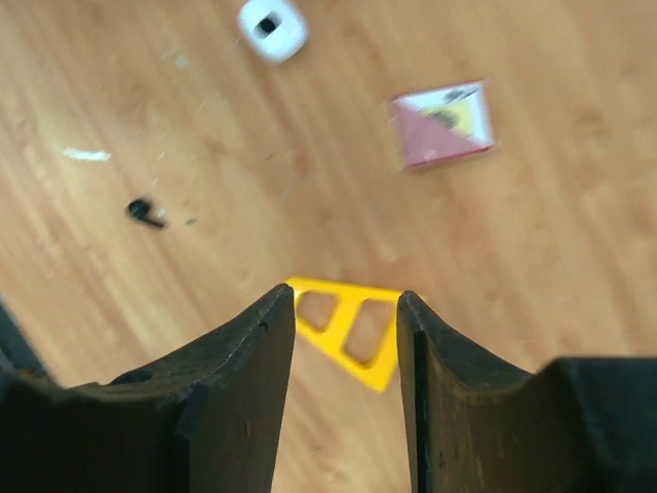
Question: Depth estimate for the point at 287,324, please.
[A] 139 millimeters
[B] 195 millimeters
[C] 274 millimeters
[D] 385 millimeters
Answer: A

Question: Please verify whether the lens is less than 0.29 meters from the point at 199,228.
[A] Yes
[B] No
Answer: B

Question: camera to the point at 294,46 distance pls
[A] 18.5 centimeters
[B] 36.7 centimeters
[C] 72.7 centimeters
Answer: B

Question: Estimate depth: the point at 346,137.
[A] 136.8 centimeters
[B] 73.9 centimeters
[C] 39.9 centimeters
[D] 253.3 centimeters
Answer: C

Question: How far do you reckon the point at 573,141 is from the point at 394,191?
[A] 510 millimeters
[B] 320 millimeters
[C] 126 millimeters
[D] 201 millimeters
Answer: D

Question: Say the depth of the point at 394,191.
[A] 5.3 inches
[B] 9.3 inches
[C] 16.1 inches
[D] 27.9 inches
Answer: C

